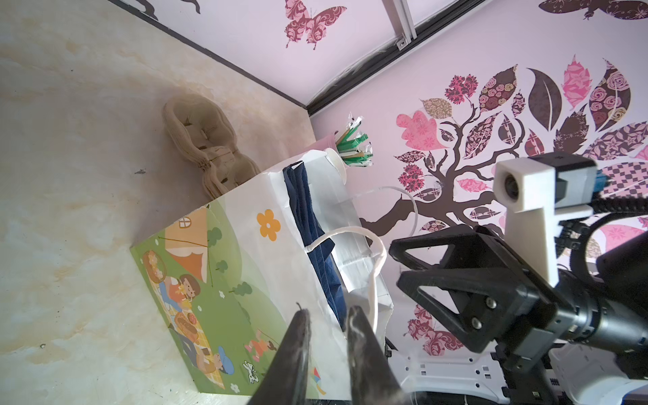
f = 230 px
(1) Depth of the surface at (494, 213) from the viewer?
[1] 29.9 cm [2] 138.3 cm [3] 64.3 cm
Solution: 3
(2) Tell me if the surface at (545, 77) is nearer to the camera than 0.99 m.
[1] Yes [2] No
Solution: 1
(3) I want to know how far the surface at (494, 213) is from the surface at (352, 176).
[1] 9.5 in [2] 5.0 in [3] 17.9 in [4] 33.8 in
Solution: 3
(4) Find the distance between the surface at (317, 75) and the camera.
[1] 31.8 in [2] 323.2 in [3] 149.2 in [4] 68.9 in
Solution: 1
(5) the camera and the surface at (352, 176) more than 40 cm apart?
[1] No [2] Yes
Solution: 2
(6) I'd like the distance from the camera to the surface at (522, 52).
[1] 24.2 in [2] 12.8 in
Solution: 1
